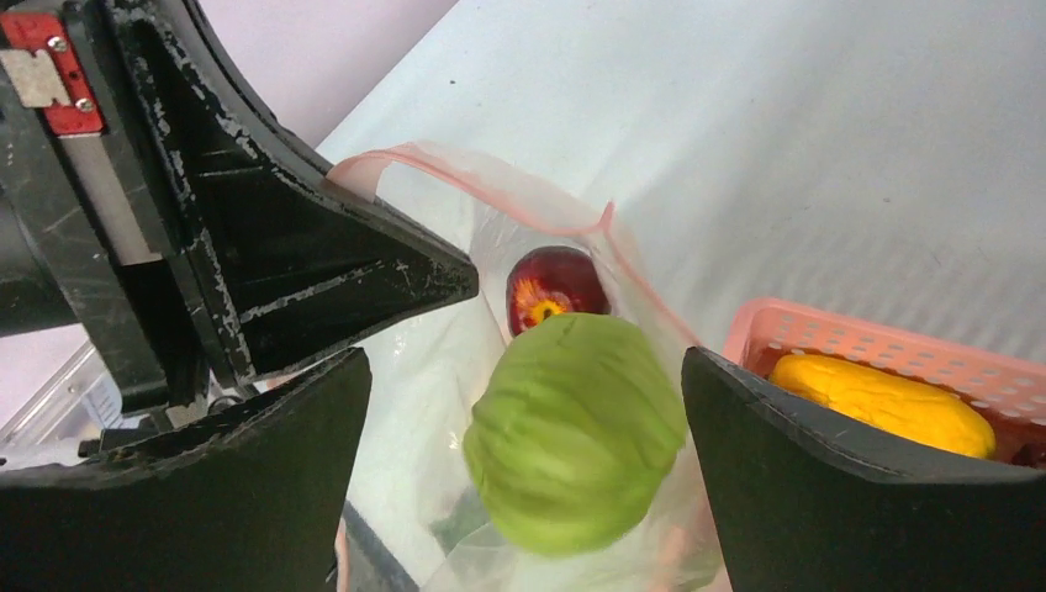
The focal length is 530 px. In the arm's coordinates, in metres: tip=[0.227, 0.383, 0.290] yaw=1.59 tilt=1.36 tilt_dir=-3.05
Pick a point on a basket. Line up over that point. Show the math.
Basket: pixel (778, 327)
Spot straight below the gripper: (562, 399)
Error right in the picture ≈ 0.101 m
Error up in the picture ≈ 0.083 m
Picture right, in the arm's axes = (cos(yaw), sin(yaw)) = (cos(1.59), sin(1.59)) = (-0.019, 1.000)
Picture up, in the arm's axes = (-sin(yaw), cos(yaw)) = (-1.000, -0.019)
Move = error right × picture right + error up × picture up = 0.101 × (-0.019, 1.000) + 0.083 × (-1.000, -0.019) = (-0.085, 0.099) m
Target = tip + move = (0.227, 0.383) + (-0.085, 0.099) = (0.142, 0.482) m
Distance to move = √((-0.085)² + 0.099²) = 0.130 m
Already lined up (within 0.02 m)? 0.130 ≥ 0.02, so no
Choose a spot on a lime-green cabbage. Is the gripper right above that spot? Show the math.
Lime-green cabbage: pixel (575, 437)
Spot straight below the gripper: (562, 399)
Error right in the picture ≈ 0.003 m
Error up in the picture ≈ -0.012 m
Picture right, in the arm's axes = (cos(yaw), sin(yaw)) = (cos(1.59), sin(1.59)) = (-0.019, 1.000)
Picture up, in the arm's axes = (-sin(yaw), cos(yaw)) = (-1.000, -0.019)
Move = error right × picture right + error up × picture up = 0.003 × (-0.019, 1.000) + (-0.012) × (-1.000, -0.019) = (0.012, 0.003) m
Target = tip + move = (0.227, 0.383) + (0.012, 0.003) = (0.239, 0.386) m
Distance to move = √(0.012² + 0.003²) = 0.012 m
Lined up (within 0.02 m)? 0.012 < 0.02, so yes
